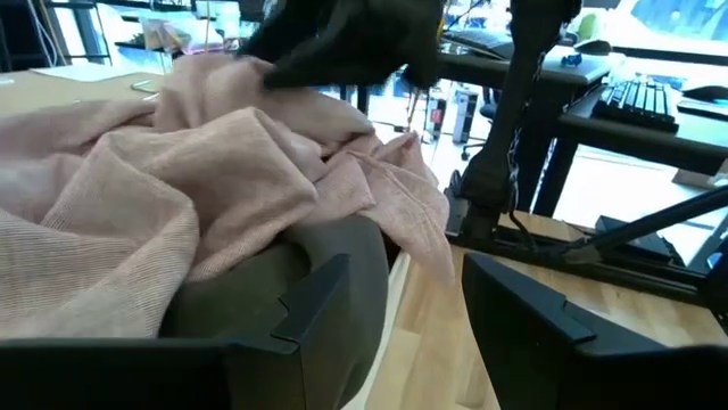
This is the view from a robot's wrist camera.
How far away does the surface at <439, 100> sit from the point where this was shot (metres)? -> It's about 3.083 m away.
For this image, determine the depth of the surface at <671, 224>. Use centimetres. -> 58.9 cm or so.
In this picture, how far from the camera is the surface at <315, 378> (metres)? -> Close to 0.067 m.
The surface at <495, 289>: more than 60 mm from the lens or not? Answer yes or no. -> Yes
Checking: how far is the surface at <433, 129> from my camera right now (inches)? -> Close to 123.8 in.
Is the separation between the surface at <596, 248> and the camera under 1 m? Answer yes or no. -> Yes
